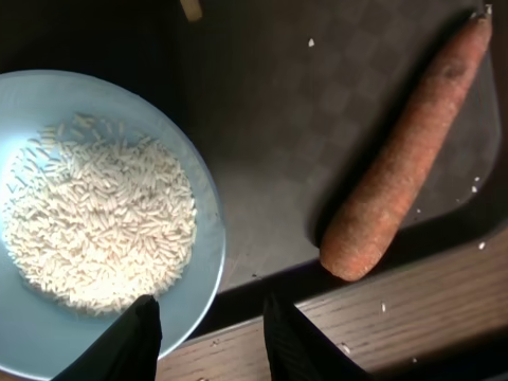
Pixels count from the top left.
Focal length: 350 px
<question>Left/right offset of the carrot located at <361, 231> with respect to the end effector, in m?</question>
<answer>Right by 0.068 m.</answer>
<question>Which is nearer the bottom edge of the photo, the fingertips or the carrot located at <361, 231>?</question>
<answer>The fingertips.</answer>
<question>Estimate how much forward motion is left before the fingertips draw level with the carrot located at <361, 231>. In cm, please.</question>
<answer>5.6 cm.</answer>
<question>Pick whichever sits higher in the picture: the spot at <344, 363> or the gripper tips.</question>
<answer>The gripper tips.</answer>
